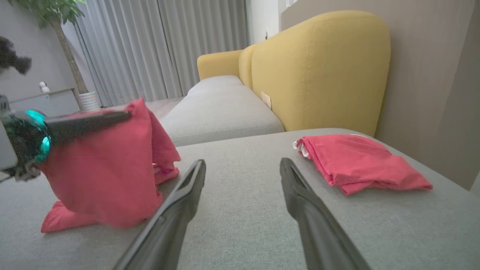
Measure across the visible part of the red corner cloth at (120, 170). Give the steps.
Actual size ≈ 20.8 cm
Opposite edges: (51, 209), (172, 142)
Size in the image = sqrt((172 - 51)^2 + (209 - 142)^2) = 138 px
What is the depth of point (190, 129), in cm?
70.7
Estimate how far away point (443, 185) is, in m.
0.264
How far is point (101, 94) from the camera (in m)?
3.621
